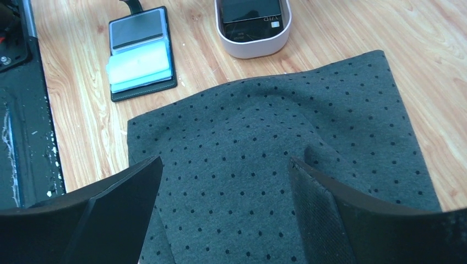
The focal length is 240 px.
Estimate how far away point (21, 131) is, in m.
0.371
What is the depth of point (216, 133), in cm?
28.5
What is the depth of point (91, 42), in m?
0.406
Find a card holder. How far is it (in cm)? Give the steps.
Location: (140, 69)
Opposite edges: (109, 58), (172, 48)
Apparent span = sqrt((172 - 109)^2 + (58 - 48)^2) = 64 px
Real span: about 9.9 cm
Depth = focal length * real span / apparent span = 240 * 9.9 / 64 = 37.1 cm
